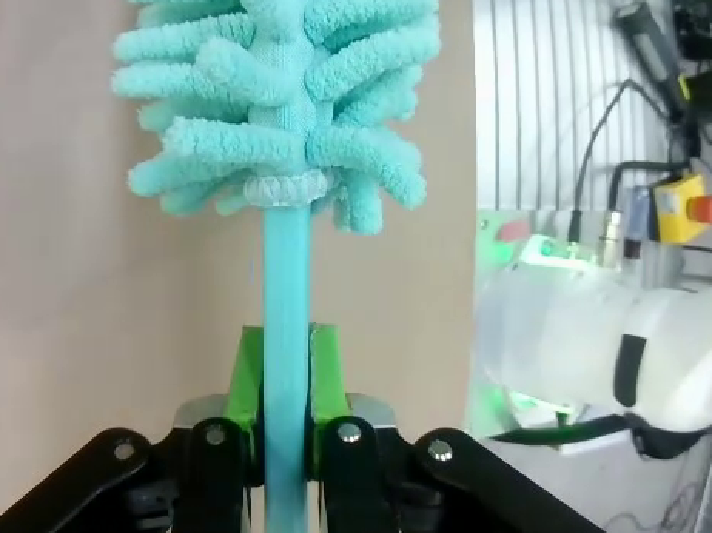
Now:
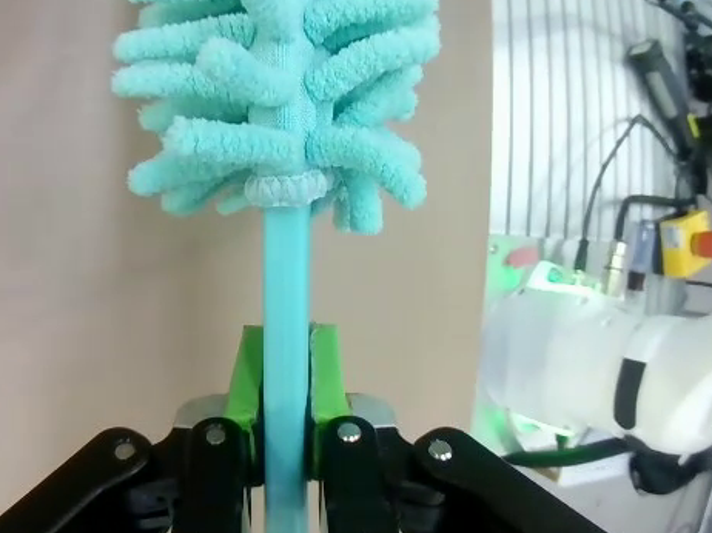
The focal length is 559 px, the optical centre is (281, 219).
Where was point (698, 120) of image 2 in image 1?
[689, 81]
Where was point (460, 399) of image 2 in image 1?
[454, 387]
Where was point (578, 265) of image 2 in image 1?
[572, 237]
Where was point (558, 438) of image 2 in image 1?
[558, 415]
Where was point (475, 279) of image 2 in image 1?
[465, 262]
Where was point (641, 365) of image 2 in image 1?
[642, 341]
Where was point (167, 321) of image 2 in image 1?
[144, 325]
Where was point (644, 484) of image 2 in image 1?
[648, 449]
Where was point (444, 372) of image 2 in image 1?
[437, 359]
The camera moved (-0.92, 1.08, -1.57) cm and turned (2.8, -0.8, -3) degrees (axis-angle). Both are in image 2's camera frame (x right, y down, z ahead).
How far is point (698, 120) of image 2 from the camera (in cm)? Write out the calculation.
In image 1: (689, 81)
Lens distortion: too large to triangulate
Estimated depth: about 64.1 cm
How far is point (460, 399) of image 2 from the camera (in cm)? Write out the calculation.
In image 1: (454, 387)
Lens distortion: too large to triangulate
Estimated depth: about 36.8 cm
